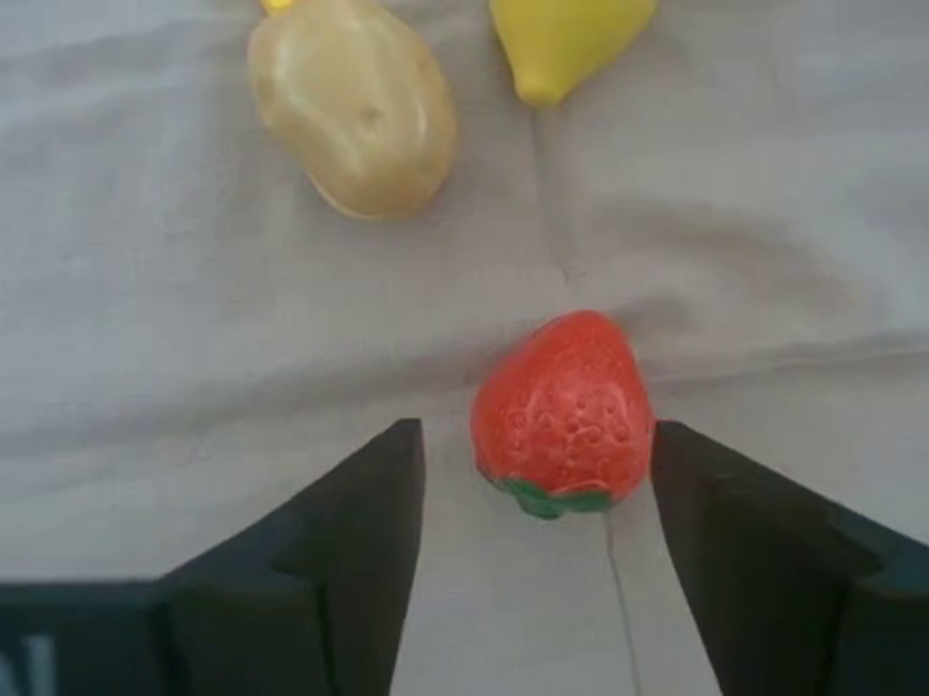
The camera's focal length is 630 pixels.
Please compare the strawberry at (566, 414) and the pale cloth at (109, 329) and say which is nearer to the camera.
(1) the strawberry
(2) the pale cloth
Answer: (1) the strawberry
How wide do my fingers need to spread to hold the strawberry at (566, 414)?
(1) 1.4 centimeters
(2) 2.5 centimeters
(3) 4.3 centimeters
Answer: (3) 4.3 centimeters
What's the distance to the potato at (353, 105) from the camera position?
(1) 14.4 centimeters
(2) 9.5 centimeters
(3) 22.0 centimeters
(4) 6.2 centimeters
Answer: (1) 14.4 centimeters
